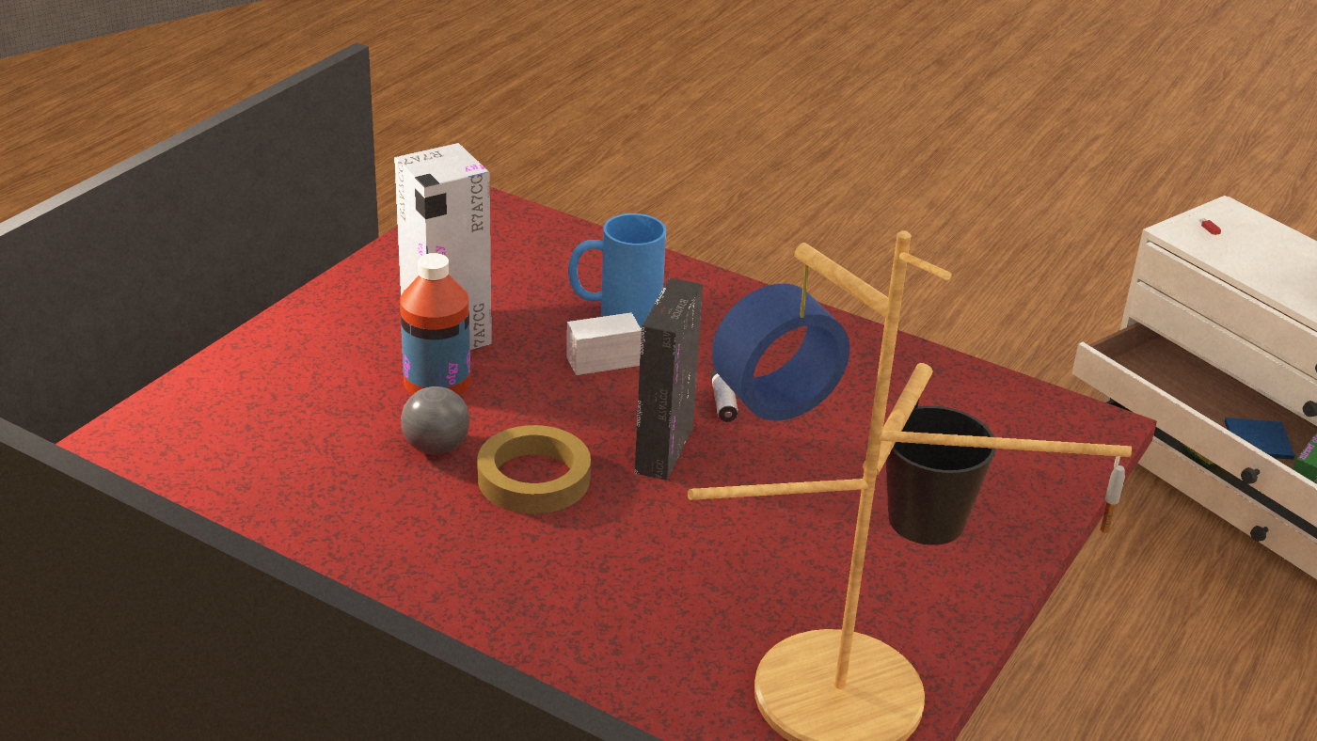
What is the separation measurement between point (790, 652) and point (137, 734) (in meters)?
0.533

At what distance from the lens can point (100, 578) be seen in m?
1.286

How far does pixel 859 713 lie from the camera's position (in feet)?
4.689

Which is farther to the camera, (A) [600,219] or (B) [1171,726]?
(A) [600,219]

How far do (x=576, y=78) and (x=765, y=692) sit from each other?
3.277 meters

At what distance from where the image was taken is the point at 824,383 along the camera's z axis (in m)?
1.374

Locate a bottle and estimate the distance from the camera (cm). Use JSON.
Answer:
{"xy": [435, 329], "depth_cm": 173.7}

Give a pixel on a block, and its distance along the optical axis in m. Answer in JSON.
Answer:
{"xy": [603, 343], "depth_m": 1.822}

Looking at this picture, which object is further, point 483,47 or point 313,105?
point 483,47

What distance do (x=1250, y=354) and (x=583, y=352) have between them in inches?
63.94

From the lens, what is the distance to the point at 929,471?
1.328m

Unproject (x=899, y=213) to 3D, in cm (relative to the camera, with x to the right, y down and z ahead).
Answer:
(55.4, -35.9, 402.3)

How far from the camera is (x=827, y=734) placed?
55.43 inches

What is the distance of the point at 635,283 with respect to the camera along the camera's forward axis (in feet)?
6.129

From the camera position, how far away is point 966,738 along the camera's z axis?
2.675 m

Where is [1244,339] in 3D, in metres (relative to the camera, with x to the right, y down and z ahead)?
(1.013, -0.053, 3.031)

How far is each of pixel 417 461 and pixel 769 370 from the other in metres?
0.396

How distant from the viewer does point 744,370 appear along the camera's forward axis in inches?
52.11

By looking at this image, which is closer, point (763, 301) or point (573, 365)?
point (763, 301)
